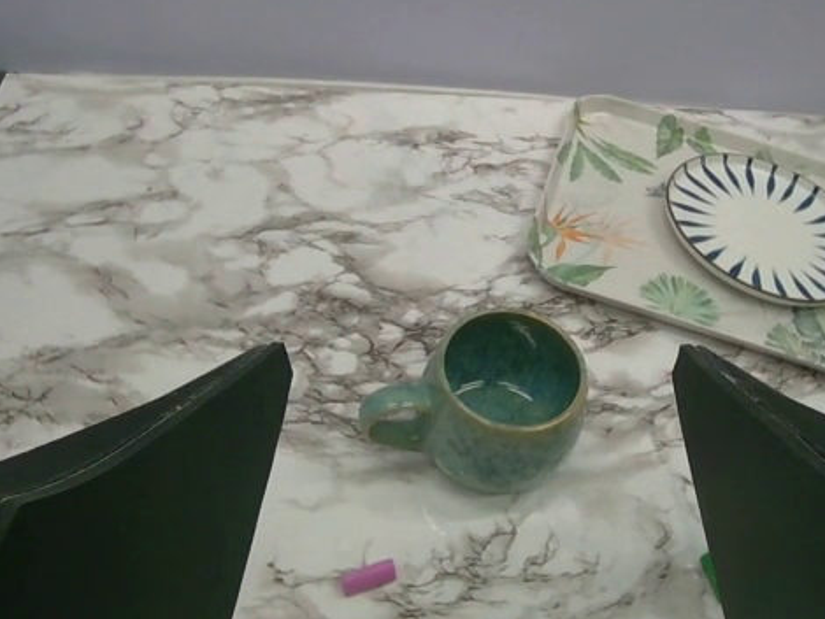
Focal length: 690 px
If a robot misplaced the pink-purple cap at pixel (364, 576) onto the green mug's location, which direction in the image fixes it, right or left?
left
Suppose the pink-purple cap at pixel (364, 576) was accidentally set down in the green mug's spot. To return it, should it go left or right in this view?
left
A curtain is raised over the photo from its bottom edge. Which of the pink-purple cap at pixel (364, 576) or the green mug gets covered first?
the pink-purple cap
